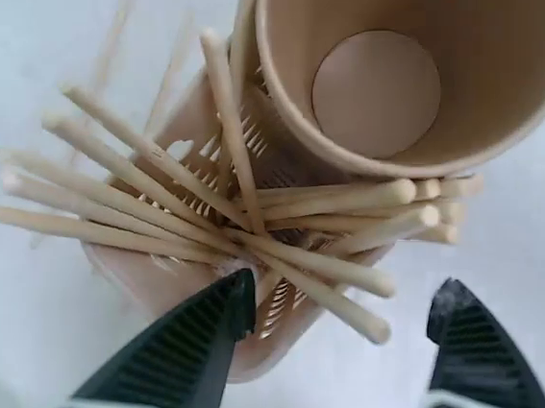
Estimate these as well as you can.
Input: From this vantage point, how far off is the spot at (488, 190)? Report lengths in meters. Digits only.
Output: 0.270
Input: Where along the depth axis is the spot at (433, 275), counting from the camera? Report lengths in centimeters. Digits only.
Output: 27.3
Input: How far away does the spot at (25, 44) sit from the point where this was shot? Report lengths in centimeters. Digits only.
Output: 29.9
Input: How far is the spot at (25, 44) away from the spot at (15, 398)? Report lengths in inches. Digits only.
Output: 9.6
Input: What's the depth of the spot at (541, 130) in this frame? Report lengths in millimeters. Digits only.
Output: 267
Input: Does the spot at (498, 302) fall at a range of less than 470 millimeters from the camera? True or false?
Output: true
